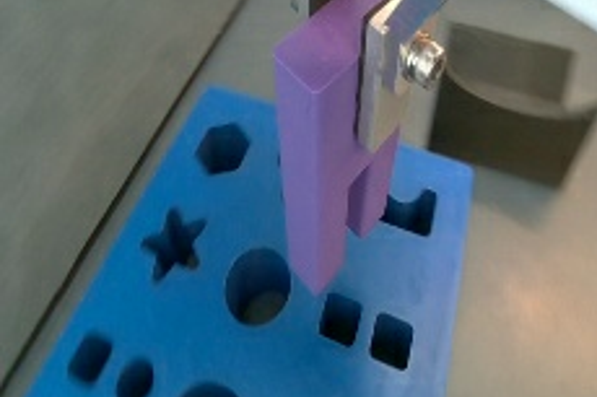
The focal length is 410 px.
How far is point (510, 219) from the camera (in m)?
0.342
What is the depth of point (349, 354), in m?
0.243
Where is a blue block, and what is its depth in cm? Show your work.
Location: (175, 333)
Endpoints: (89, 288), (449, 334)
Span in pixels = sqrt((449 - 89)^2 + (334 - 288)^2) = 363 px
True span ≈ 23.4 cm
Depth = focal length * true span / span in pixels = 410 * 23.4 / 363 = 26.4 cm
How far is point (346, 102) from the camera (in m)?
0.135
